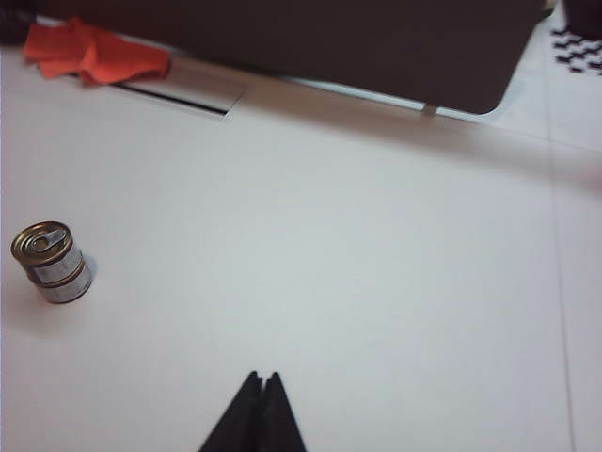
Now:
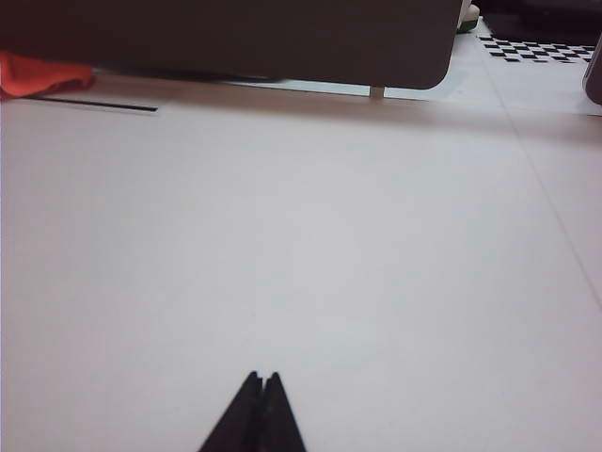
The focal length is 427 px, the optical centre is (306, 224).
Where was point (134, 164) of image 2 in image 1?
[208, 180]
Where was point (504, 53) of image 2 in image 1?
[571, 58]
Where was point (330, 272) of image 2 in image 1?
[359, 318]
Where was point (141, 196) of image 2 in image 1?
[215, 218]
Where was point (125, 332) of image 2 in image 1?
[206, 354]
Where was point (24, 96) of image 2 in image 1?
[110, 83]
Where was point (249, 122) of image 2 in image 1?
[307, 137]
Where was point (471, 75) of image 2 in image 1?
[529, 90]
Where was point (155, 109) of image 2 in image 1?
[225, 113]
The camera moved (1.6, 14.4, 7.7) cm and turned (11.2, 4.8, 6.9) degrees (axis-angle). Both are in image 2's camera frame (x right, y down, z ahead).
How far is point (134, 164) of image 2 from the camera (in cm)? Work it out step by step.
Same point in image 1: (208, 180)
Lens distortion: small
Corrected for the turn = (208, 180) rotated by (-11.2, -4.8, -6.9) degrees = (170, 278)
Shift in y = 278 - 164 = 114 px
Pixels from centre = 278 - 224 = 54 px
Depth = (focal length × move down - pixels from centre × move ahead) / shift = (427 × 14.4 - 54 × 7.7) / 114 = (6148.8 - 415.8) / 114 = 5733 / 114 = 50.3 cm
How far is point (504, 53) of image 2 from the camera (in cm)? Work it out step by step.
Same point in image 1: (571, 58)
Lens distortion: small
Corrected for the turn = (571, 58) rotated by (-11.2, -4.8, -6.9) degrees = (496, 128)
Shift in y = 128 - 53 = 75 px
Pixels from centre = 128 - 224 = -96 px
Depth = (focal length × move down - pixels from centre × move ahead) / shift = (427 × 14.4 - (-96) × 7.7) / 75 = (6148.8 - (-739.2)) / 75 = 6888 / 75 = 91.8 cm
